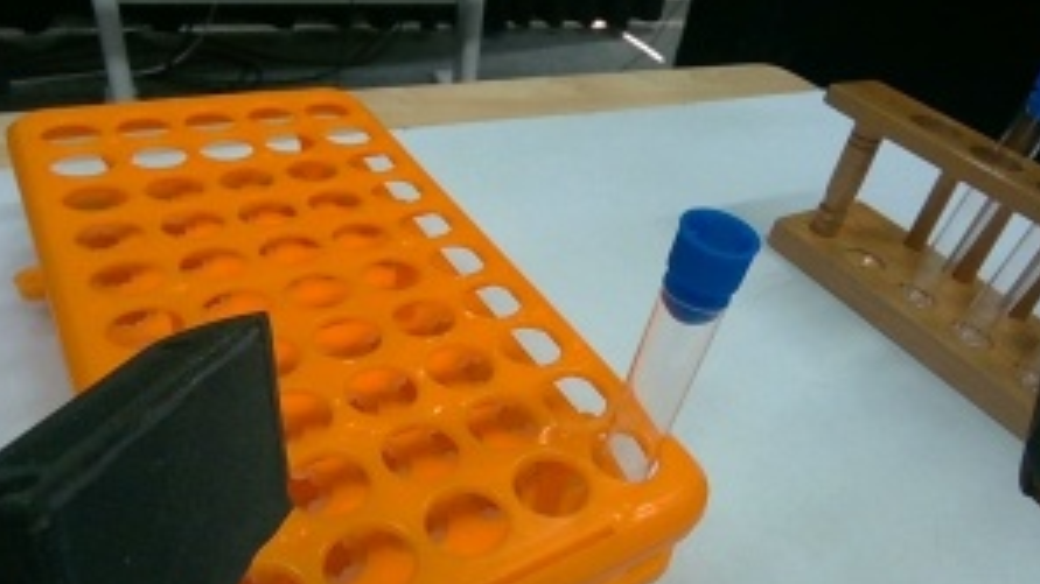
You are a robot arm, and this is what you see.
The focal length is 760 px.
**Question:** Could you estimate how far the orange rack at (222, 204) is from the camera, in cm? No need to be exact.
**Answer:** about 24cm

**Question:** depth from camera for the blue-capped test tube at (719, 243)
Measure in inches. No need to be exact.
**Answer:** about 6in

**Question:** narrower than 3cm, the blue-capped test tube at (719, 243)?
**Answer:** yes

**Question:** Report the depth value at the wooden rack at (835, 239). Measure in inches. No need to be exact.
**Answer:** about 15in

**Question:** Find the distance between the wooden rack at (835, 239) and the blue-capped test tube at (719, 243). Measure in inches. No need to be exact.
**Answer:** about 10in

